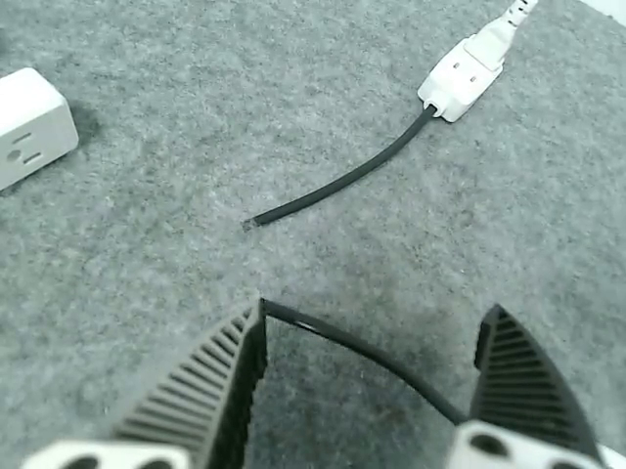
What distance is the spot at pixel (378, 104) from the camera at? 19.8 centimetres
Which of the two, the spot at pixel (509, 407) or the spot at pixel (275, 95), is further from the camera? the spot at pixel (275, 95)
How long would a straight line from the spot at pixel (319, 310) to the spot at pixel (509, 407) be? 8.4 centimetres
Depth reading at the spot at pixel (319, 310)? 16.4 centimetres
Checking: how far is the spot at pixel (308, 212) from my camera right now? 17.3 centimetres
